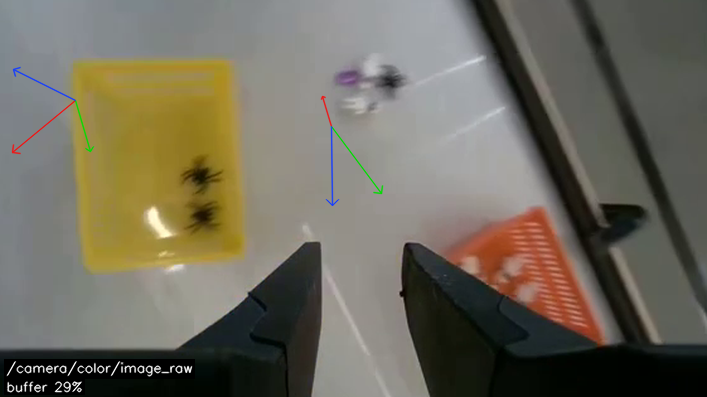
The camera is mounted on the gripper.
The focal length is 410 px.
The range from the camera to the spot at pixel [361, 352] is 38.8 centimeters.
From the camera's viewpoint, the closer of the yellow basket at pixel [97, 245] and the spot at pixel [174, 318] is the yellow basket at pixel [97, 245].
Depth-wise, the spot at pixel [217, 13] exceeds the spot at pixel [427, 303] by 27.1 centimeters.
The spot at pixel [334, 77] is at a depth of 38.8 centimeters.
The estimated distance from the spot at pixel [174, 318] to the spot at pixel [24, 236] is 13.5 centimeters.
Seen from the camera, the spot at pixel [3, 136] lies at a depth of 31.0 centimeters.
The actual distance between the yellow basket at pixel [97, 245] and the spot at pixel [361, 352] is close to 24.5 centimeters.
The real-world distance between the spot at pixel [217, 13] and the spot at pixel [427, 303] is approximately 35.8 centimeters.
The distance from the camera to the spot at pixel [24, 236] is 31.2 centimeters.
